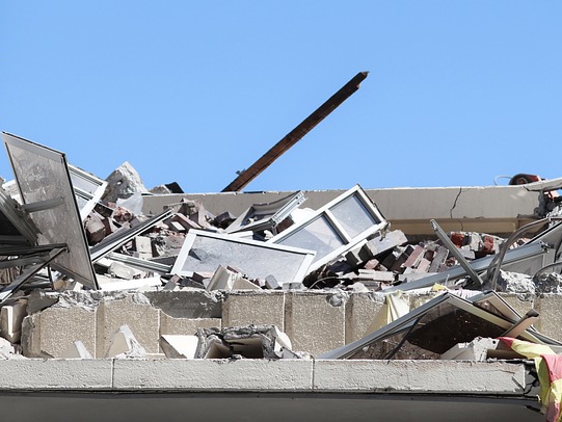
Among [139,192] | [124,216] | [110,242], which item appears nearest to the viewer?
[110,242]

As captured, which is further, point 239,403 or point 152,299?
point 152,299

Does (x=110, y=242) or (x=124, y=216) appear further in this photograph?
(x=124, y=216)

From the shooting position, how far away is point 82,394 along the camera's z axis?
42.6 feet

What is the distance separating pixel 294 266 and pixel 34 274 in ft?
12.0

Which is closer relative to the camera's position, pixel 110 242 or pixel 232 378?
pixel 232 378

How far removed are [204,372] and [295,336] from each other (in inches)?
131

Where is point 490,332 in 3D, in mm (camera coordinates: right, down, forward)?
(1220, 704, 14168)

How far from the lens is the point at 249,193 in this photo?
32.1m

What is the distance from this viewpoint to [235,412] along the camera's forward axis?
42.8 ft

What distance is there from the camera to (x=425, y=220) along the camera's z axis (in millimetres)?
32150

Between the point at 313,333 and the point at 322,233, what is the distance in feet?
26.2

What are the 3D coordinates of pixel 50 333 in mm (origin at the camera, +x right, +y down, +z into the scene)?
(-1533, 811, 16209)

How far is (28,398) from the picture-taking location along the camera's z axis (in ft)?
42.9

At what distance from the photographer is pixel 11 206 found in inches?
714

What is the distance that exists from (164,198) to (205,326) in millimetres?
15972

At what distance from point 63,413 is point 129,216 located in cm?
1392

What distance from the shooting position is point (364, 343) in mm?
13858

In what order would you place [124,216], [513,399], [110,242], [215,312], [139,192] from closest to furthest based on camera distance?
[513,399] < [215,312] < [110,242] < [124,216] < [139,192]

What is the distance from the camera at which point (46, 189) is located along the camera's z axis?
18491 millimetres

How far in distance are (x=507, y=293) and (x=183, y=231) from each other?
32.9 feet

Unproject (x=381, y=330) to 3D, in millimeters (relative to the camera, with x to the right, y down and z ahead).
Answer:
(576, 680, 13928)

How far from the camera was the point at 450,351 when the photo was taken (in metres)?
13.7
